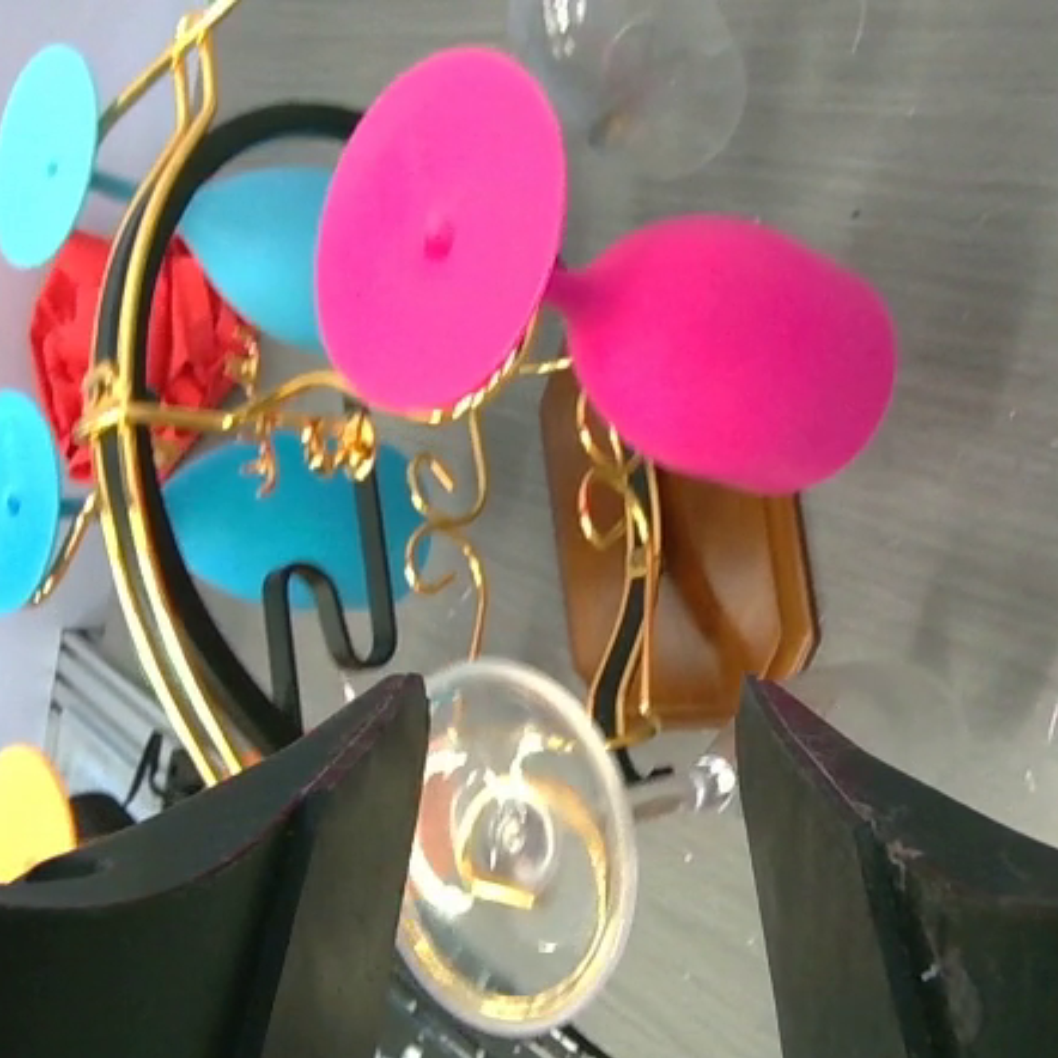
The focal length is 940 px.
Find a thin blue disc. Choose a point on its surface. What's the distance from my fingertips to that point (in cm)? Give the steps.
Where the fingertips would meet: at (579, 698), depth ≈ 14.9 cm
Thin blue disc: at (8, 472), depth ≈ 31.7 cm
Forward = object depth − fingertip depth = 31.7 − 14.9 = 16.8 cm
Right of the fingertips ≈ -19.7 cm
Down from the fingertips ≈ -5.6 cm
Total distance = √(forward² + right² + down²) = √(16.8² + (-19.7)² + (-5.6)²) = 26.5 cm
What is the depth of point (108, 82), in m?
0.731
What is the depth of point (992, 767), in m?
0.391
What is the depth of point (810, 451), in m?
0.292
